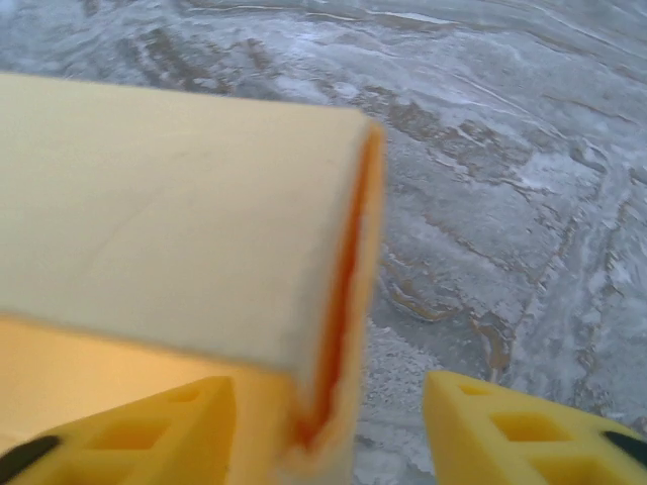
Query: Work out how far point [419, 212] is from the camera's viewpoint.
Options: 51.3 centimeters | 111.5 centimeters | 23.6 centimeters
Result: 23.6 centimeters
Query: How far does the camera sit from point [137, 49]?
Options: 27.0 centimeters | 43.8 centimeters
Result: 27.0 centimeters
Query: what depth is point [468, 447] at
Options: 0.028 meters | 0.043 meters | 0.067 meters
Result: 0.067 meters
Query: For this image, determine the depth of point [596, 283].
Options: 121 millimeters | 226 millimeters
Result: 226 millimeters
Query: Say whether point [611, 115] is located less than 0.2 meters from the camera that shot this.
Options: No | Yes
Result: No
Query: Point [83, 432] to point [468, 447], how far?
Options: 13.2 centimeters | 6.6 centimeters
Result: 6.6 centimeters
